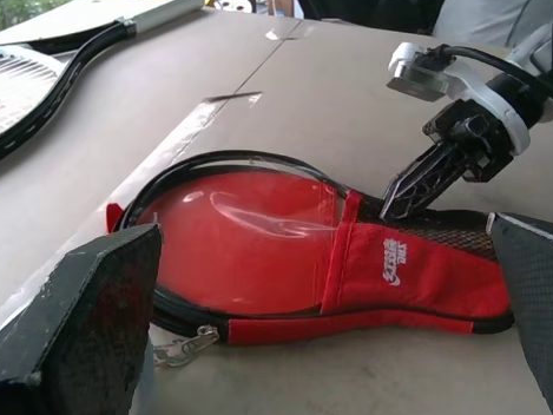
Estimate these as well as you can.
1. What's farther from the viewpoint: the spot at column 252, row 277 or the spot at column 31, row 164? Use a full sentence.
Out of the spot at column 252, row 277 and the spot at column 31, row 164, the one further from the camera is the spot at column 31, row 164.
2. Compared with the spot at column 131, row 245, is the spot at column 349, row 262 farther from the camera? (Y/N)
Y
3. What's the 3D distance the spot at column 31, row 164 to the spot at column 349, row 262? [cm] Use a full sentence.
distance from the spot at column 31, row 164 to the spot at column 349, row 262 is roughly 28.8 cm
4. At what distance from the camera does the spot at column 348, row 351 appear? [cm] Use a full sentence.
From the lens, the spot at column 348, row 351 is about 26.4 cm away.
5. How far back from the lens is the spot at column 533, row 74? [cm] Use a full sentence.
The camera is separated from the spot at column 533, row 74 by 31.1 cm.
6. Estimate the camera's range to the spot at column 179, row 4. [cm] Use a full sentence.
Looking through the camera, the spot at column 179, row 4 is about 67.7 cm away.
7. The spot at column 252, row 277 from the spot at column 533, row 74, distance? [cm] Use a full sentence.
The distance of the spot at column 252, row 277 from the spot at column 533, row 74 is about 23.1 cm.
